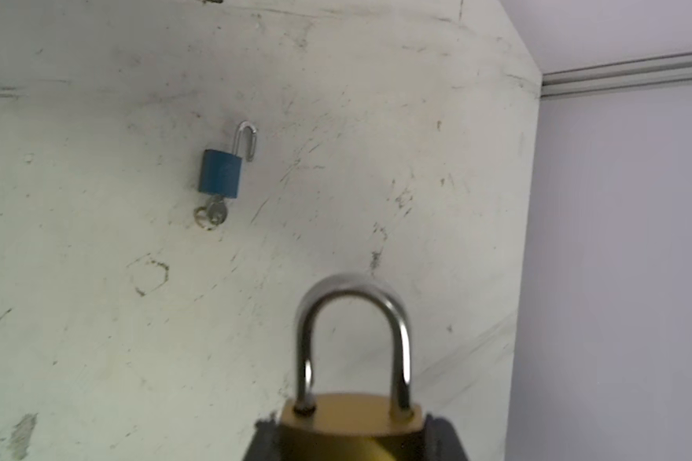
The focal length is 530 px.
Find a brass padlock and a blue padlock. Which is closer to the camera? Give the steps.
Brass padlock: pixel (351, 437), depth ≈ 8.5 cm
Blue padlock: pixel (221, 162), depth ≈ 31.9 cm
Depths: 8.5 < 31.9
Closer: brass padlock
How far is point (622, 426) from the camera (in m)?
0.66
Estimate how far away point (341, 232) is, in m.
0.42
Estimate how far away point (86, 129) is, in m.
0.27
